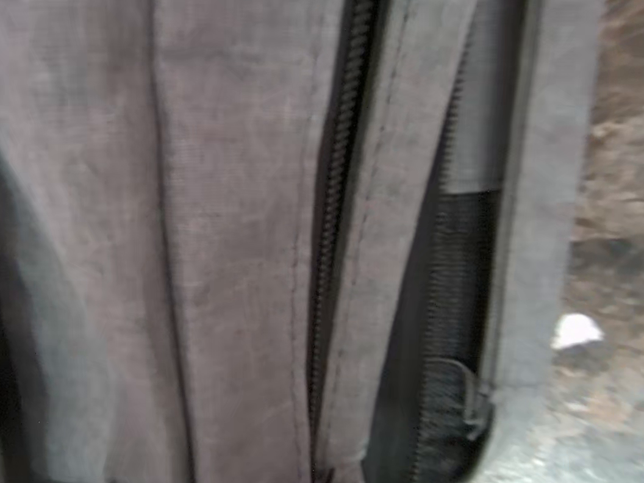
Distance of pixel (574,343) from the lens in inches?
About 5.0 in

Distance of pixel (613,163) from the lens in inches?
About 4.7 in

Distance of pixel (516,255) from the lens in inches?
About 4.4 in

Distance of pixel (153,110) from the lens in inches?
About 2.6 in

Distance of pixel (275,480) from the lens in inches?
About 3.2 in

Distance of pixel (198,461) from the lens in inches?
About 2.9 in

